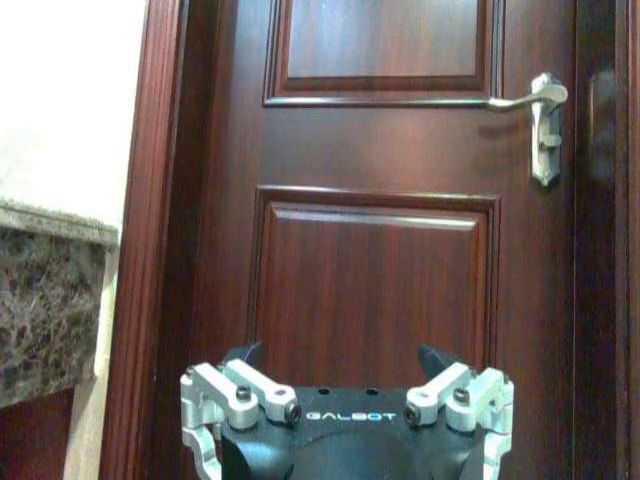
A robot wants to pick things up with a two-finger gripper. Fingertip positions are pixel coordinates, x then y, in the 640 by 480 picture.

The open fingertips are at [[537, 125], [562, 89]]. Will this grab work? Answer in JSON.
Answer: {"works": true}

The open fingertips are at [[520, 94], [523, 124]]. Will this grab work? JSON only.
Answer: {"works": true}

